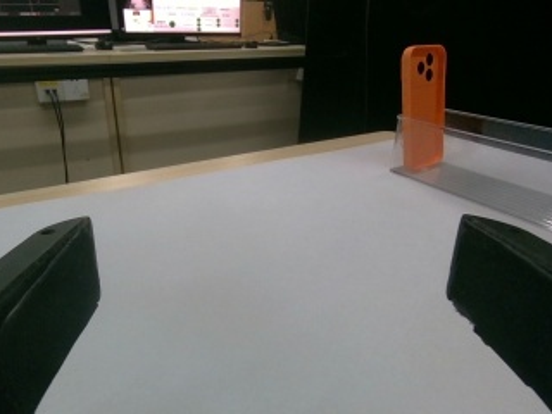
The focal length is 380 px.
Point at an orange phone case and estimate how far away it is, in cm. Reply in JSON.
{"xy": [423, 57], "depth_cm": 45.5}
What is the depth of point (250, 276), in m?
0.287
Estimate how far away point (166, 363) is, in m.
0.214
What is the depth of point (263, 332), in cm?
23.6
